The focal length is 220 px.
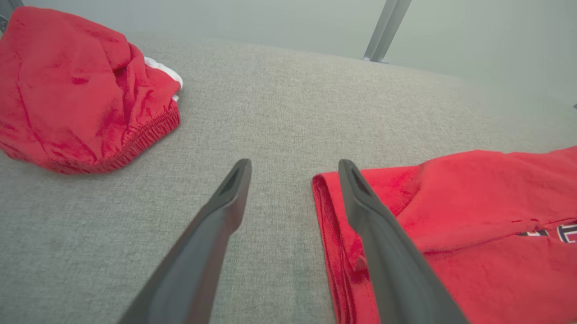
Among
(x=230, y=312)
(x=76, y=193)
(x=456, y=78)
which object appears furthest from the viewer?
(x=456, y=78)

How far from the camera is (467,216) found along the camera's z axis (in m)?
0.175

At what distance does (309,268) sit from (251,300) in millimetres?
42

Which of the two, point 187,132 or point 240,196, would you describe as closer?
point 240,196

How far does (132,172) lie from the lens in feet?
0.567

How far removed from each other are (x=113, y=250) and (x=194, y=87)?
178 millimetres

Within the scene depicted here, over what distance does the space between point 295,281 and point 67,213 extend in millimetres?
167

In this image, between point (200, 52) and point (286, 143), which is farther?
point (200, 52)

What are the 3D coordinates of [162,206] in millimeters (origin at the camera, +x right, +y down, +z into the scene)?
(-93, 38, 160)

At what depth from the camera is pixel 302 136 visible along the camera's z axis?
0.221 m

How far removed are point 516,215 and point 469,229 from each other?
6.2cm

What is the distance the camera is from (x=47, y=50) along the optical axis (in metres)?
0.179

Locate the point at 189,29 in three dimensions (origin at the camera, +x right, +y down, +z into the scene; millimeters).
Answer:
(-280, -358, 612)

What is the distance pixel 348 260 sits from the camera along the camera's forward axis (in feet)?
0.476

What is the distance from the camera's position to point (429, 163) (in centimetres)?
20.1

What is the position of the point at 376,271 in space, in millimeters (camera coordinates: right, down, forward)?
(27, 36, 67)

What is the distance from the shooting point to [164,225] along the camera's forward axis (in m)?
0.153

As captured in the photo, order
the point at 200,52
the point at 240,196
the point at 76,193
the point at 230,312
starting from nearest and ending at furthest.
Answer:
the point at 240,196, the point at 230,312, the point at 76,193, the point at 200,52

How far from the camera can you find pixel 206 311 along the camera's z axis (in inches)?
2.48

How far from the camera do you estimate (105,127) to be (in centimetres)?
16.1

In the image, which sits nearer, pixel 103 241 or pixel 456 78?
pixel 103 241

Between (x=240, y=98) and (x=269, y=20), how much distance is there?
475mm

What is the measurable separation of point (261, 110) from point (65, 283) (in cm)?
20.3
